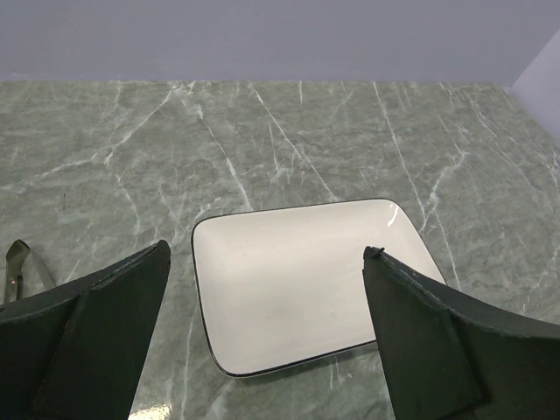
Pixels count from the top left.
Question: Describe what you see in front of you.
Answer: A white rectangular tray with rounded corners and a dark rim lies on a grey-green, marble-patterned surface with pale veins. My two dark gripper fingers reach in from the bottom of the view, and part of a dark, shiny object shows at the left edge. A plain, pale greyish-purple wall runs along the back.

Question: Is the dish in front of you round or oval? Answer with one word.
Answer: Rectangular

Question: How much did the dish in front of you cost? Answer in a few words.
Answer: Can't tell from a photo.

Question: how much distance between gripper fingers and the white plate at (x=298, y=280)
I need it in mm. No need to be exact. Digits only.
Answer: 204

